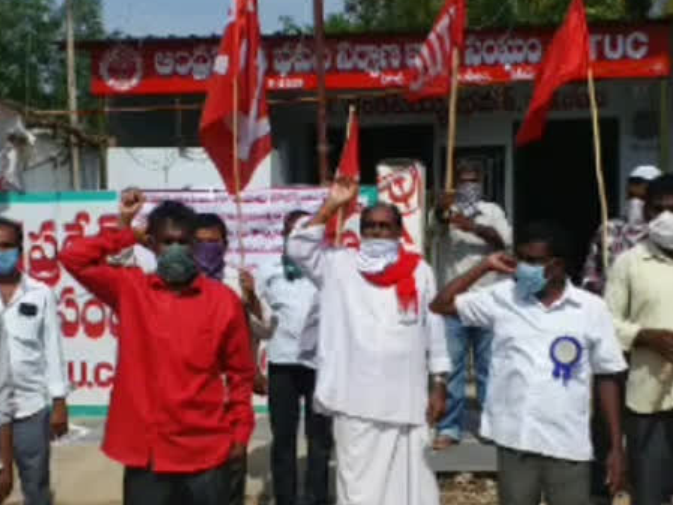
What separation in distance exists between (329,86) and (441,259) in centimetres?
436

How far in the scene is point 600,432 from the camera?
671 cm

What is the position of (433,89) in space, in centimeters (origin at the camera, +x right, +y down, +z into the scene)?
(66, -112, 840)

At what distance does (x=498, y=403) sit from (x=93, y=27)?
32.3 meters

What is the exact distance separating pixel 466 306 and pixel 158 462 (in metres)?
1.44

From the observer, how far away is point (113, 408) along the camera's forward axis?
4.64 meters

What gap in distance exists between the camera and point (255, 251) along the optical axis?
9.55 metres

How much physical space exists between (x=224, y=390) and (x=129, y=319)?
0.46m

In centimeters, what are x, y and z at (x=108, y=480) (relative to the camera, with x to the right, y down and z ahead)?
(-149, 149, 775)

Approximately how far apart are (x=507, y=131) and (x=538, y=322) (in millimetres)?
9672

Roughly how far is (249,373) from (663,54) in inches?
339

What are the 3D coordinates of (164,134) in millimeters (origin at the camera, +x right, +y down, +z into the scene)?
(-2014, -1385, 14066)

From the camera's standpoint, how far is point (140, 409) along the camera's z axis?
4.53m

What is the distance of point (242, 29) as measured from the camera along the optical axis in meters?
6.65

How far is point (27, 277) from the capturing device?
231 inches

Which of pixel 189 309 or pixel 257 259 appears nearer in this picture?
pixel 189 309

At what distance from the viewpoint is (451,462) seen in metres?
7.59

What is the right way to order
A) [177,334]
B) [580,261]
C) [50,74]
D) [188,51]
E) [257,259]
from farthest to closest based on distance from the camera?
[50,74], [580,261], [188,51], [257,259], [177,334]

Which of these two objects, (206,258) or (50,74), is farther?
(50,74)

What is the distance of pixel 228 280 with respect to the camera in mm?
9385

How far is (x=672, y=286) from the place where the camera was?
17.3ft

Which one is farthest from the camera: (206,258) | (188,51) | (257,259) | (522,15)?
(522,15)
